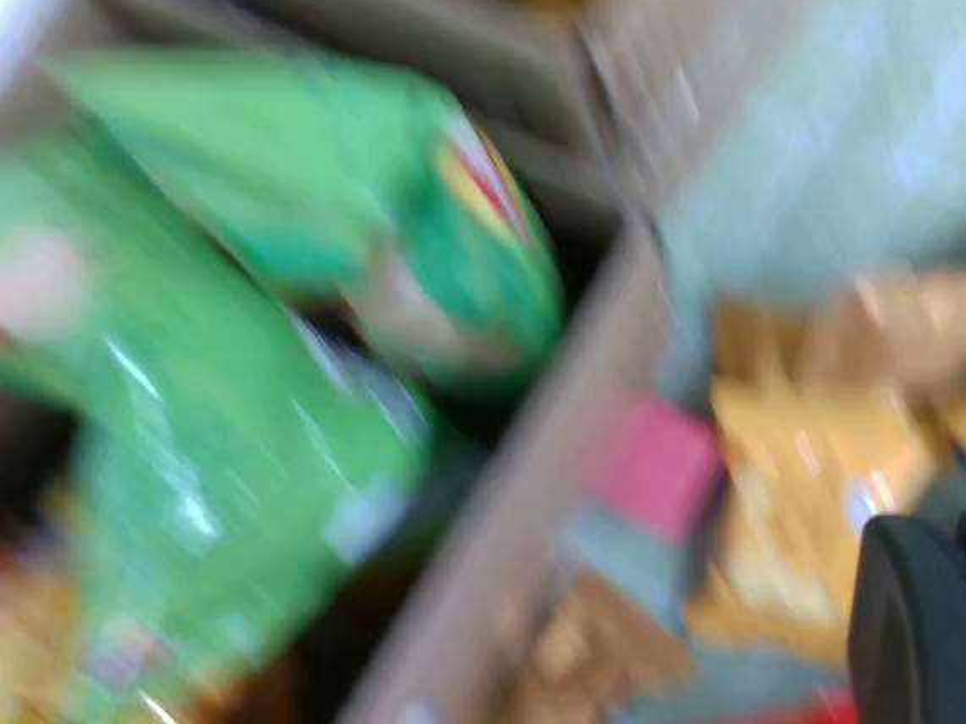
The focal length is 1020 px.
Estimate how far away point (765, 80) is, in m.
0.47
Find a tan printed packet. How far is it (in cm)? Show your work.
Position in the image: (821, 462)
Endpoints: (799, 651), (829, 392)
Size in the image = √((829 − 799)² + (651 − 392)²) = 261 px
Actual size ≈ 9.8 cm
Distance from the camera = focal length × actual size / size in the image = 1020 × 9.8 / 261 = 38.3 cm
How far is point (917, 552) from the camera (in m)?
0.10
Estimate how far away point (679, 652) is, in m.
0.40
